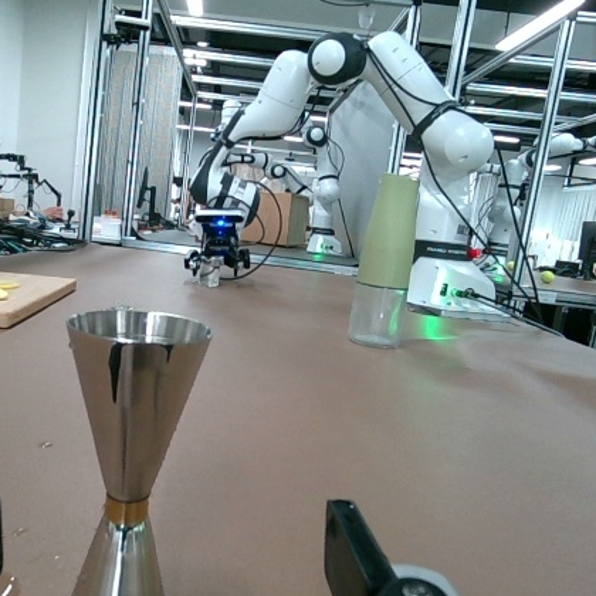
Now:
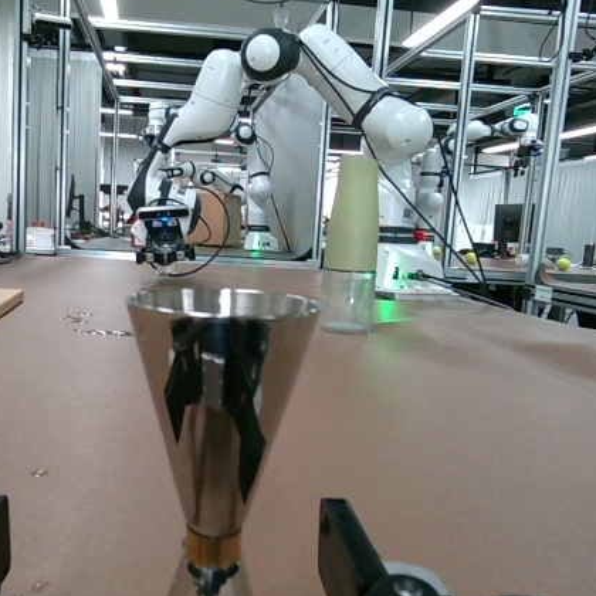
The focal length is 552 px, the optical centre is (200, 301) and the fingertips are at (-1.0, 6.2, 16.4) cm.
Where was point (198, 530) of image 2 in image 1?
[114, 496]
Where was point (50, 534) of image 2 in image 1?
[40, 493]
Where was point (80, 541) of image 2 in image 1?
[62, 501]
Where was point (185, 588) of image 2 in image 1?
[101, 538]
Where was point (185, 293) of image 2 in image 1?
[119, 315]
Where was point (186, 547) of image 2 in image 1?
[105, 508]
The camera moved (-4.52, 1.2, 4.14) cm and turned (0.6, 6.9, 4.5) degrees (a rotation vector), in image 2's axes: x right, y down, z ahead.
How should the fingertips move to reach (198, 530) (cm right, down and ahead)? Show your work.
Match in image 1: (114, 496)
Lens distortion: small
Corrected for the turn = (114, 496) rotated by (-0.6, -6.9, -4.5) degrees = (60, 516)
Shift in x = 60 - 198 = -138 px
Pixels from centre = 60 - 200 = -140 px
Depth = (focal length * move right - pixels from centre * move ahead) / shift = (552 * (-4.52) - (-140) * 4.14) / (-138) = (-2495.04 - (-579.6)) / (-138) = -1915.44 / (-138) = 13.9 cm
Right of the camera = (x - centre x) * depth / focal length = (198 - 200) * 13.9 / 552 = -0.1 cm
Down from the camera = (y - centre y) * depth / focal length = (530 - 301) * 13.9 / 552 = 5.8 cm
From the fingertips = (right, down, depth) - fingertips = (-0.1, 5.8, 13.9) - (-1.0, 6.2, 16.4) = (0.9, -0.4, -2.5) cm
If I closed now, would that point be between the fingertips? yes
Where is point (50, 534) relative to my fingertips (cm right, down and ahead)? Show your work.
Match in image 1: (40, 493)
Lens distortion: small
Corrected for the turn = (40, 493) rotated by (-0.6, -6.9, -4.5) degrees = (-19, 523)
Shift in x = -19 - 50 = -69 px
Pixels from centre = -19 - 200 = -219 px
Depth = (focal length * move right - pixels from centre * move ahead) / shift = (552 * (-4.52) - (-219) * 4.14) / (-69) = (-2495.04 - (-906.66)) / (-69) = -1588.38 / (-69) = 23.0 cm
Right of the camera = (x - centre x) * depth / focal length = (50 - 200) * 23.0 / 552 = -6.2 cm
Down from the camera = (y - centre y) * depth / focal length = (534 - 301) * 23.0 / 552 = 9.7 cm
From the fingertips = (right, down, depth) - fingertips = (-6.2, 9.7, 23.0) - (-1.0, 6.2, 16.4) = (-5.2, 3.5, 6.6) cm
If I closed now, would that point be between the fingertips? no
